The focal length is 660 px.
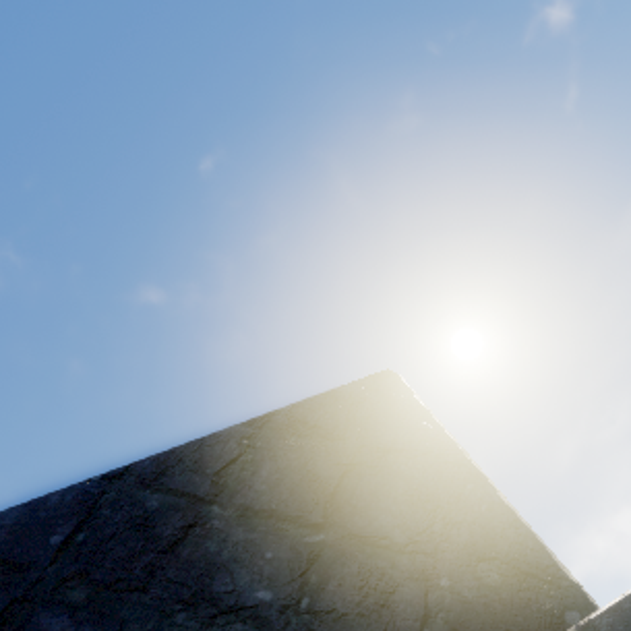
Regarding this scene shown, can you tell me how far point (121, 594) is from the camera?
1.42 m

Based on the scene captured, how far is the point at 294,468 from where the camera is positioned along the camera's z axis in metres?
1.64

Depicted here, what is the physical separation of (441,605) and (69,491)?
90 cm

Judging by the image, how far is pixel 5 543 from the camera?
1556mm

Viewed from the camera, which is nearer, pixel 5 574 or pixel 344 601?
pixel 344 601

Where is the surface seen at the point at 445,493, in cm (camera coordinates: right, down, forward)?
(32, 42, 153)

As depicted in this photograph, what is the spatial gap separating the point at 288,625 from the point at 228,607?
0.13m

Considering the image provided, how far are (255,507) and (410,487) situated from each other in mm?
360

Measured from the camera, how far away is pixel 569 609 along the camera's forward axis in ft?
4.16

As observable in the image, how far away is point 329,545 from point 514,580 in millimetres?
402

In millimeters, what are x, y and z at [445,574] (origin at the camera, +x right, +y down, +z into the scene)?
(283, 549, 1365)

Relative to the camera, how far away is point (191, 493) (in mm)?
1613

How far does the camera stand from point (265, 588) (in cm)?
139

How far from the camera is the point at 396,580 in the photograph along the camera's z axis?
137cm

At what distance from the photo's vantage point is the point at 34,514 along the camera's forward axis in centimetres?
161

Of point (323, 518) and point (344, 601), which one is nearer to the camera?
point (344, 601)

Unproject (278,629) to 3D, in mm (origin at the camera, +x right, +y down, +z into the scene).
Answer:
(-60, 615, 1316)

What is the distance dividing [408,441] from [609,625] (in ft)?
2.50

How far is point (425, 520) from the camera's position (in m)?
1.48

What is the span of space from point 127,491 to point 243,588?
40 cm
